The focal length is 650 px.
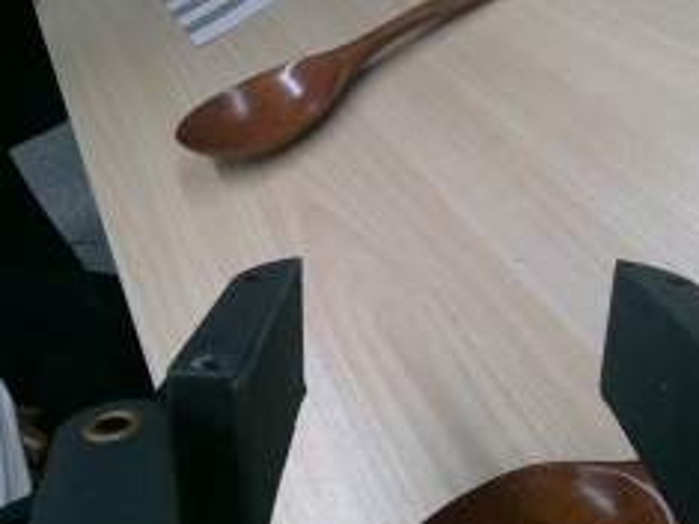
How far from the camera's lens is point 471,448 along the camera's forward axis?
153 millimetres

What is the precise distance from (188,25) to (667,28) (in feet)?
0.732

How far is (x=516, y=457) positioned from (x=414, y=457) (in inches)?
0.97

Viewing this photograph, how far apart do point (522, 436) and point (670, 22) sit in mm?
150

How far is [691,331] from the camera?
0.248 feet

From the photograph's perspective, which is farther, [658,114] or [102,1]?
[102,1]

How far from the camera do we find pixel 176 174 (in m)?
0.258

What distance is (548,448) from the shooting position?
0.480 ft

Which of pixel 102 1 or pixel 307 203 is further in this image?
pixel 102 1

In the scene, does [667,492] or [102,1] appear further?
[102,1]

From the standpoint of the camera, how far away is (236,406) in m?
0.069

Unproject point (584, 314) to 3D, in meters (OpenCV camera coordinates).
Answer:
(0.060, 0.013, 0.162)

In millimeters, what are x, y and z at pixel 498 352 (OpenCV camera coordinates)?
(39, 23, 165)

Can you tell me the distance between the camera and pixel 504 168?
19.9cm

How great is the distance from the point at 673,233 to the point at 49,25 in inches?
14.48

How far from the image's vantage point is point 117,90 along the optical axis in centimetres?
31.4

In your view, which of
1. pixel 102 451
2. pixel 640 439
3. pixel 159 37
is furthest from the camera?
pixel 159 37

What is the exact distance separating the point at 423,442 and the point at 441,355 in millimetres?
24

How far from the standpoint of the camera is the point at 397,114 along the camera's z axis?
0.759 feet

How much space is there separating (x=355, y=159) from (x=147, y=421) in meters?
0.168

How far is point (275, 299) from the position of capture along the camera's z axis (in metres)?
0.088

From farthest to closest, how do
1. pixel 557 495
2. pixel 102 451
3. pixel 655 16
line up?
1. pixel 655 16
2. pixel 557 495
3. pixel 102 451

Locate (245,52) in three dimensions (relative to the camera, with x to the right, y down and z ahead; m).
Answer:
(-0.046, -0.094, 0.293)
